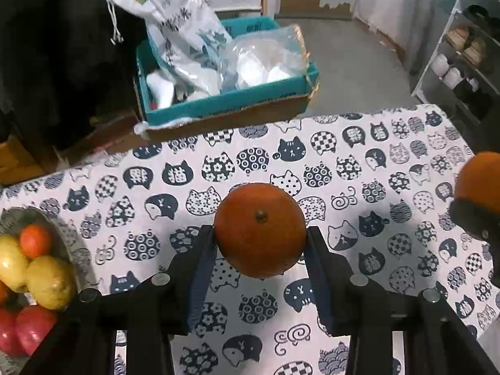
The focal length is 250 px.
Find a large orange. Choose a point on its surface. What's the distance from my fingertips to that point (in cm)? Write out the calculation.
Where the fingertips would meet: pixel (257, 232), depth ≈ 13.1 cm
Large orange: pixel (258, 222), depth ≈ 10.3 cm
Ahead = object depth - fingertip depth = 10.3 - 13.1 = -2.8 cm
Right of the fingertips ≈ 0.1 cm
Down from the fingertips ≈ -1.2 cm
Distance = sqrt(ahead^2 + right^2 + down^2) = sqrt((-2.8)^2 + 0.1^2 + (-1.2)^2) = 3.0 cm
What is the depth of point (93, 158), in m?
0.571
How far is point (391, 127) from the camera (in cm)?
37.8
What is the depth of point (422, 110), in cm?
40.4
